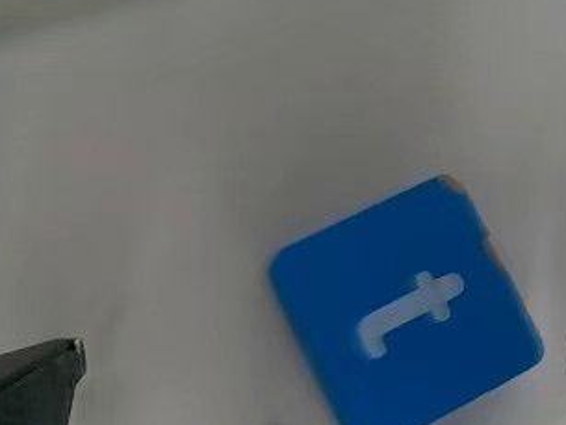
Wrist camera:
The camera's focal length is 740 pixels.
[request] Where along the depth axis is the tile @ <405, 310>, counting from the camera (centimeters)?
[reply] It's roughly 10.5 cm from the lens.
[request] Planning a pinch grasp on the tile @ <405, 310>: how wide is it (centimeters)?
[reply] Something like 3.1 cm.
